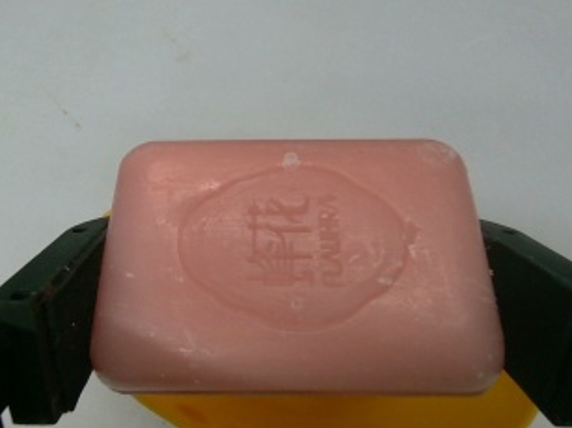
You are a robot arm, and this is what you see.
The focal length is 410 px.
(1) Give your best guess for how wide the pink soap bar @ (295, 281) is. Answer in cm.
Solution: For the pink soap bar @ (295, 281), the width is 4.9 cm.
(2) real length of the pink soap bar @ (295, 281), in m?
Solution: Based on the photo, the length of the pink soap bar @ (295, 281) is estimated at 0.073 m.
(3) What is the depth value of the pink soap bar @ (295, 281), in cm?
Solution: In this image, the depth of the pink soap bar @ (295, 281) is roughly 7.4 cm.
